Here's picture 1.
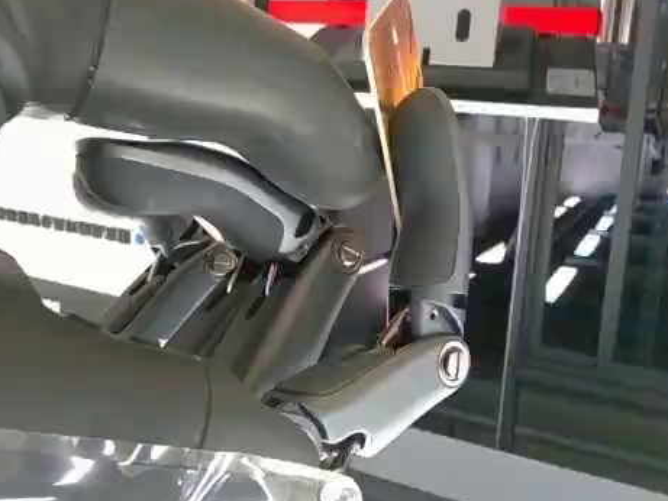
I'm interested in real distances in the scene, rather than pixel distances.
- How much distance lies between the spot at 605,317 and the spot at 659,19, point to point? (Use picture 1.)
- In the real scene, the spot at 605,317 and the spot at 659,19 are separated by 1.59 metres, point to point.
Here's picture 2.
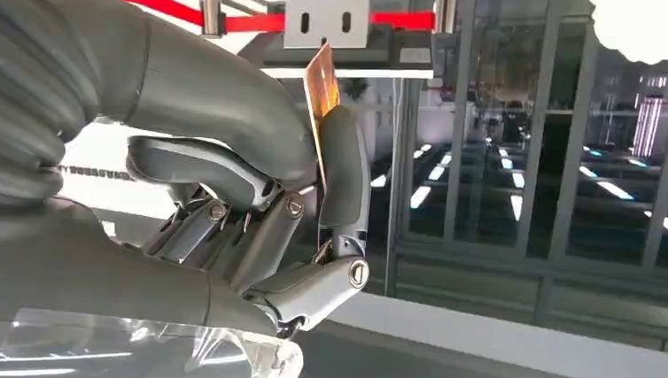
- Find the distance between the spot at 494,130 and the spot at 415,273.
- The 3D distance between the spot at 494,130 and the spot at 415,273 comes to 1.41 metres.
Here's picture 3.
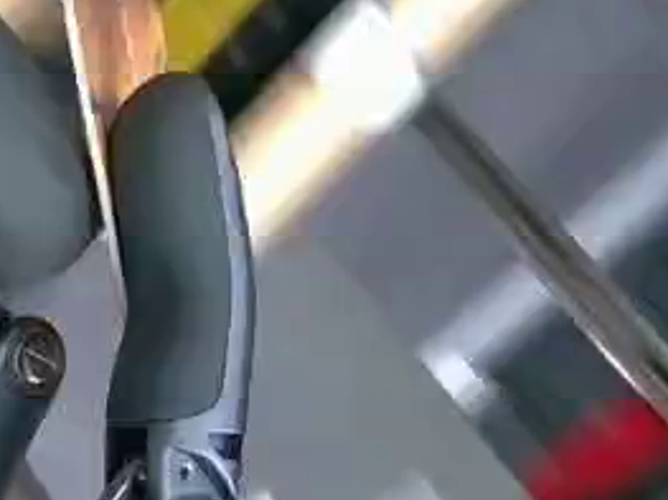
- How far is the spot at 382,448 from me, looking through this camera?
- The depth of the spot at 382,448 is 1.07 metres.
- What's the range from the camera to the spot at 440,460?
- The photo places the spot at 440,460 at a depth of 1.05 metres.
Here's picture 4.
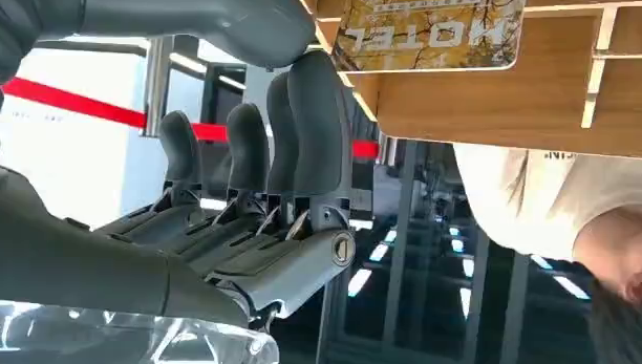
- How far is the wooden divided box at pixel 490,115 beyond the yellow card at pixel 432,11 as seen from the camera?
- Relative to the yellow card at pixel 432,11, the wooden divided box at pixel 490,115 is further back by 0.08 metres.
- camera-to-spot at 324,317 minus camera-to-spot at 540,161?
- The camera's distance to the spot at 324,317 is greater than its distance to the spot at 540,161 by 2.89 metres.
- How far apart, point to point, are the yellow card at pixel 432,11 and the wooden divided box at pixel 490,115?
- From the yellow card at pixel 432,11 to the wooden divided box at pixel 490,115 it is 0.10 metres.
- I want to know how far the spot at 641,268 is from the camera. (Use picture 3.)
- The spot at 641,268 is at a depth of 3.73 metres.
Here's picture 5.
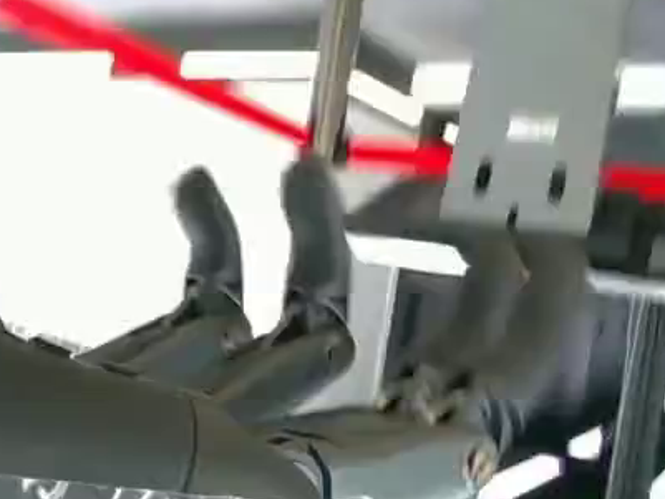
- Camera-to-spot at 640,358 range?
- Judging by eye, the spot at 640,358 is 3.17 metres from the camera.
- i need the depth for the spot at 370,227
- Judging by eye, the spot at 370,227 is 1.02 metres from the camera.
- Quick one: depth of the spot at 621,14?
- The z-distance from the camera to the spot at 621,14 is 0.91 metres.
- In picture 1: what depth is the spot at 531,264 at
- The spot at 531,264 is at a depth of 3.39 metres.
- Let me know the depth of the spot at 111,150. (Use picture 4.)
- The estimated depth of the spot at 111,150 from the camera is 3.12 metres.
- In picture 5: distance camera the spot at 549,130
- The range from the camera to the spot at 549,130 is 0.93 metres.
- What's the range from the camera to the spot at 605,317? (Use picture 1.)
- Judging by eye, the spot at 605,317 is 3.25 metres from the camera.
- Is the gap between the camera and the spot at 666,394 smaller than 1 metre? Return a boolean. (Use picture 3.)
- false
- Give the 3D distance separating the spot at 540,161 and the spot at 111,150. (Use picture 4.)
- The spot at 540,161 and the spot at 111,150 are 3.02 metres apart.
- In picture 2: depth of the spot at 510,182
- From the lens, the spot at 510,182 is about 3.23 metres away.
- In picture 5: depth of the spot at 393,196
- The distance from the camera to the spot at 393,196 comes out to 1.11 metres.
